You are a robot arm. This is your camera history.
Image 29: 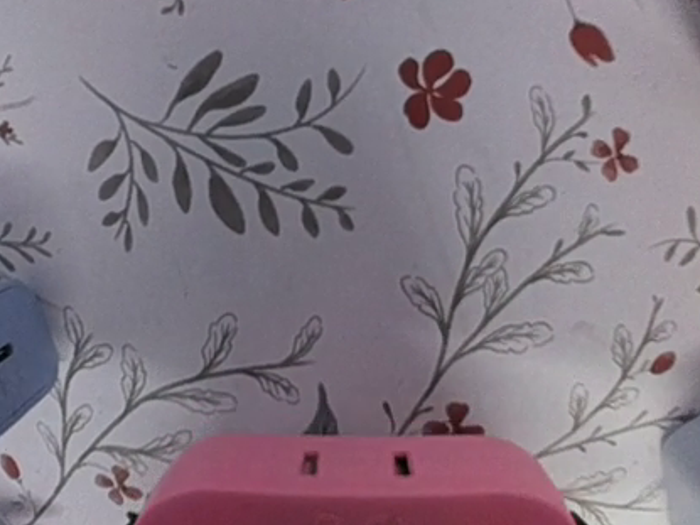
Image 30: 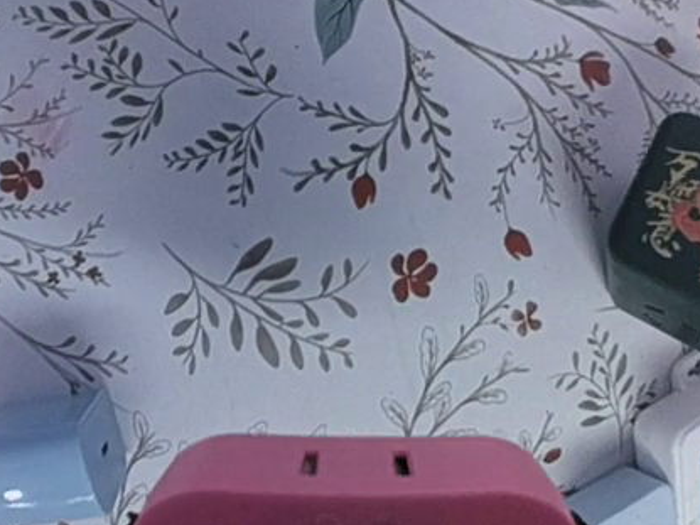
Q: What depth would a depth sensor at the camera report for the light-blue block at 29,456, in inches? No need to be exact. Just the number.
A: 5
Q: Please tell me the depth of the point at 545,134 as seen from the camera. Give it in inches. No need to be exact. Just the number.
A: 8
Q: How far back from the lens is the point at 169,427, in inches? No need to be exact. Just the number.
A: 7
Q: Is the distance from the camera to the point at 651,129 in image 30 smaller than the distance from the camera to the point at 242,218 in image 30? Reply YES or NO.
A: NO
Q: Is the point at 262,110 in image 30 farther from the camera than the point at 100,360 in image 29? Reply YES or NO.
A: YES
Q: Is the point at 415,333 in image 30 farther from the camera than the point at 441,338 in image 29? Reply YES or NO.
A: YES
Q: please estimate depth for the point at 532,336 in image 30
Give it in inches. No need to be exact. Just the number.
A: 8
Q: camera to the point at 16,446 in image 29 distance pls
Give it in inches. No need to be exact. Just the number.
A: 5
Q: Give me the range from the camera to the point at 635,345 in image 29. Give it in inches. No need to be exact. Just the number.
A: 5
